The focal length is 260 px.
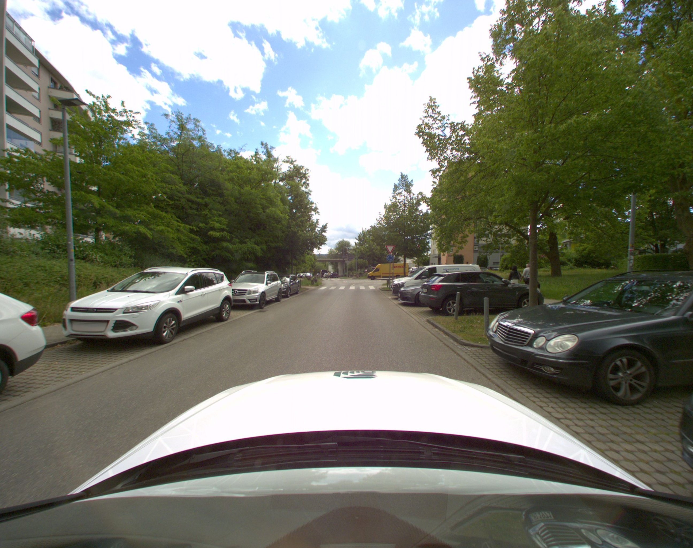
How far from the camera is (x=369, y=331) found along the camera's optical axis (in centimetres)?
687

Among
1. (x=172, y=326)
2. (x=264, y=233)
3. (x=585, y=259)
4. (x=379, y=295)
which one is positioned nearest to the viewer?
(x=172, y=326)

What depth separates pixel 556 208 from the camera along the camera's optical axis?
7.38m

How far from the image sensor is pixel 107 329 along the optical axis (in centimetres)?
503

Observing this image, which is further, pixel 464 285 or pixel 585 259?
pixel 585 259

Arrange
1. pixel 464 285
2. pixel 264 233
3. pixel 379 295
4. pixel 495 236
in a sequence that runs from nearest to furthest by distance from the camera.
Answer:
pixel 464 285, pixel 379 295, pixel 264 233, pixel 495 236

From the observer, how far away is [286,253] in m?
21.7

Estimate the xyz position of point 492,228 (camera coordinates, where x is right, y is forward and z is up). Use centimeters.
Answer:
(1210, 2217, 369)

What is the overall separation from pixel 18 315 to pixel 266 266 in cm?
2316

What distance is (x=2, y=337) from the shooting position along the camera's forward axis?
123 inches

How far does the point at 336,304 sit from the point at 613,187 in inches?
412

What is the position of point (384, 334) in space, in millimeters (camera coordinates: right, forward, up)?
(841, 6547, -1534)

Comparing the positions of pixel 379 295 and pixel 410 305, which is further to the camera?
pixel 379 295

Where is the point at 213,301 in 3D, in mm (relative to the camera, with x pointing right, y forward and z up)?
(-4108, 7723, -867)

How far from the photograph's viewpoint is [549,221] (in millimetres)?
8183

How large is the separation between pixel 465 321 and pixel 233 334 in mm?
6294

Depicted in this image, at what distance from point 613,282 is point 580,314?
153 cm

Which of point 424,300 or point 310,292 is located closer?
point 424,300

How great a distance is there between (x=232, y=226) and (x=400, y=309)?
12.9 metres

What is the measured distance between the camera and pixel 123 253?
1161 cm

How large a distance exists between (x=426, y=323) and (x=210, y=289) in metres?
6.40

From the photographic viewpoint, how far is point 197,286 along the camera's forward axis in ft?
24.3

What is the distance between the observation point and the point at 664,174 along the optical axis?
215 inches
